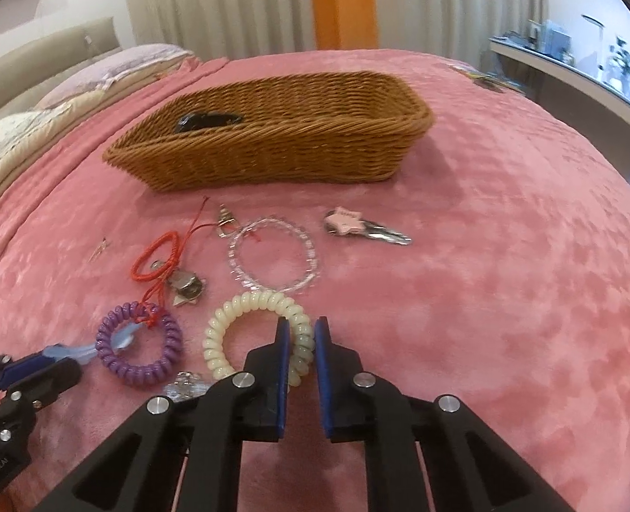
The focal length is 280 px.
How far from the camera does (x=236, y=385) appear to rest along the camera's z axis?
0.073m

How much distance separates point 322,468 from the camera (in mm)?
85

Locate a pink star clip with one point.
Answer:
(362, 229)

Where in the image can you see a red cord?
[155, 261]

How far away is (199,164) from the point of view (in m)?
0.201

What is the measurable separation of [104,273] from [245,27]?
6.519 feet

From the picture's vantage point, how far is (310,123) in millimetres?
160

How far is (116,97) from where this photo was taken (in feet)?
2.082

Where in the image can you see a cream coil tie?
(258, 336)

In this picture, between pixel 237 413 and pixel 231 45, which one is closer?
pixel 237 413

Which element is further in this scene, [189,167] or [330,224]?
[189,167]

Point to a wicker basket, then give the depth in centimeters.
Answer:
(272,134), 16.3 centimeters

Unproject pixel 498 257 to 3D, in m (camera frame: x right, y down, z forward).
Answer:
(0.119, 0.001, 0.150)

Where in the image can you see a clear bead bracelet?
[272,261]

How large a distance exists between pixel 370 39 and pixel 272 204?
189.8 centimetres

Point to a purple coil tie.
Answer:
[138,343]

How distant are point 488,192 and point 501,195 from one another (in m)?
0.014

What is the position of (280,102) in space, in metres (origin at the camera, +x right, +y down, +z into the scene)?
(-0.041, -0.188, 0.299)

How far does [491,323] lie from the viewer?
121mm

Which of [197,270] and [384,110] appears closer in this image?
[197,270]

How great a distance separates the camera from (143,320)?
5.22 inches

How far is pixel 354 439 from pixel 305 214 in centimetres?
14.9

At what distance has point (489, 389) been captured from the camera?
9.8cm
